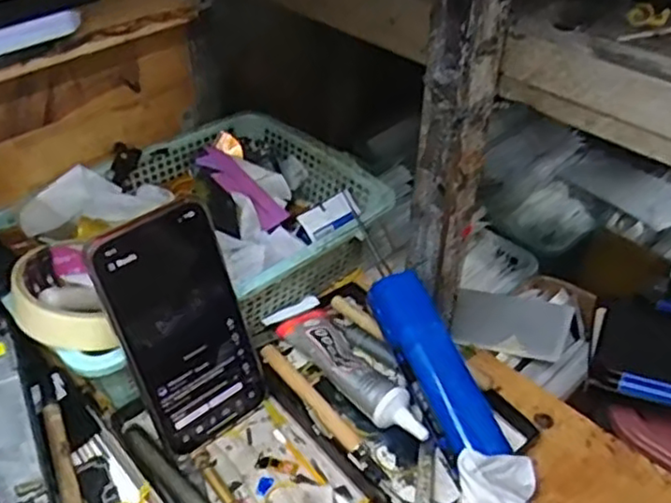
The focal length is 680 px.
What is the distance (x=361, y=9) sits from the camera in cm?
42.5

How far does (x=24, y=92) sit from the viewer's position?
0.461 meters

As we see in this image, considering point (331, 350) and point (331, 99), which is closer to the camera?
point (331, 350)

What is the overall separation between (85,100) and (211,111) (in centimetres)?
11.7

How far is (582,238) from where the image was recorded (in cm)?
73.5

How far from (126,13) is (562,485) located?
0.405 m

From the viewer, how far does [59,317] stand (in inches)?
15.00

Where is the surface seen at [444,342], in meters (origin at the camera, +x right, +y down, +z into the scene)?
(0.068, 0.057, 0.427)

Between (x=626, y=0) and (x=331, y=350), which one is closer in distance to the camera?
(x=626, y=0)

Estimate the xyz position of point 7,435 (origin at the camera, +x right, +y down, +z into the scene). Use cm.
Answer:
(-18.3, 10.3, 37.2)

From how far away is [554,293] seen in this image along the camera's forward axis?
0.652 meters

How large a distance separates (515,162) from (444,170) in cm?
39.2

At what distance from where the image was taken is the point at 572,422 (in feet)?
1.468

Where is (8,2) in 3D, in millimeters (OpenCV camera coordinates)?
(-176, -135, 360)

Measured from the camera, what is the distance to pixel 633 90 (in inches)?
13.03

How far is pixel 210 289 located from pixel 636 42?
10.51 inches

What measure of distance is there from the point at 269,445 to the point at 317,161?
0.793 ft

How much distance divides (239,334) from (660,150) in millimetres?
258

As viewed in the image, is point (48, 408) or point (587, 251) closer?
point (48, 408)

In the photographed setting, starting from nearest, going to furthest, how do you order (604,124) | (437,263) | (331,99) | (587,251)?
(604,124), (437,263), (587,251), (331,99)

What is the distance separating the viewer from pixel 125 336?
376 mm

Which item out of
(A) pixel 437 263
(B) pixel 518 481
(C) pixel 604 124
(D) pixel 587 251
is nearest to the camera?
(C) pixel 604 124

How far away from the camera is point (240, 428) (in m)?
0.437
